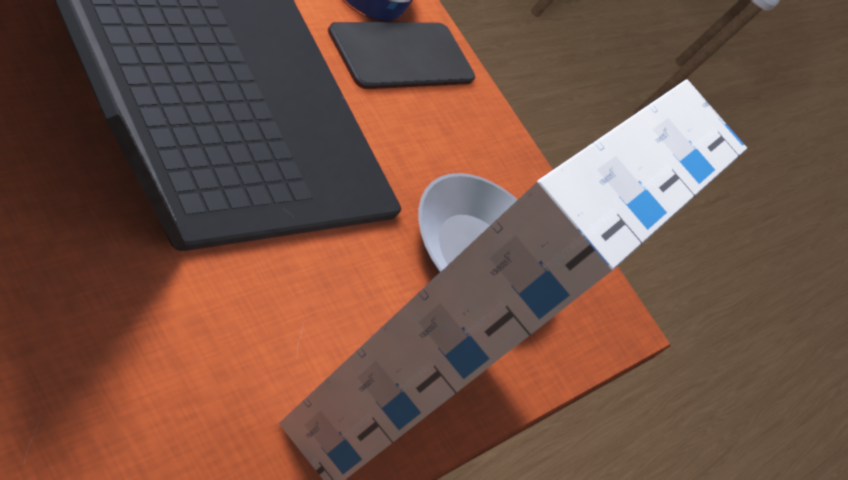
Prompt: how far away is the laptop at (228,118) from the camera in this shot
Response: Roughly 82 cm from the viewpoint.

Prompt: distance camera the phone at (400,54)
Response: The phone at (400,54) sits about 100 cm away.

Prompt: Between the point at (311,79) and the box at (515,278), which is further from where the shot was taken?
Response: The point at (311,79) is further away.

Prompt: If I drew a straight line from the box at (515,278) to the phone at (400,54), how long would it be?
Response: Straight line: 48 cm.

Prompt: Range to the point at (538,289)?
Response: 55 cm.

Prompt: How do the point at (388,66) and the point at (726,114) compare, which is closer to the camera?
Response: It's the point at (388,66).

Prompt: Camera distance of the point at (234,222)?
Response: Looks like 77 cm.

